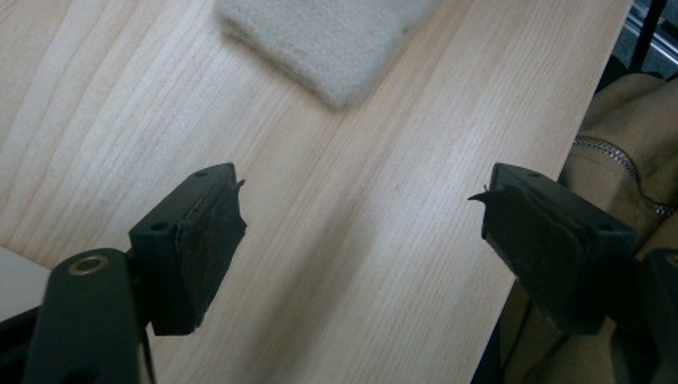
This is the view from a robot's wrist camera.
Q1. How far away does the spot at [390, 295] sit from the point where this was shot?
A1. 16.0 centimeters

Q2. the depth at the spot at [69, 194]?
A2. 14.4 centimeters

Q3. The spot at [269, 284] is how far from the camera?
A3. 15.2 centimeters

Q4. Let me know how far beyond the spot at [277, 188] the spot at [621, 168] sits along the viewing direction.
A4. 4.1 centimeters

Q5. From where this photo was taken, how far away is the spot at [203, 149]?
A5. 15.5 centimeters

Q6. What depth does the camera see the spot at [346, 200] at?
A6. 16.2 centimeters

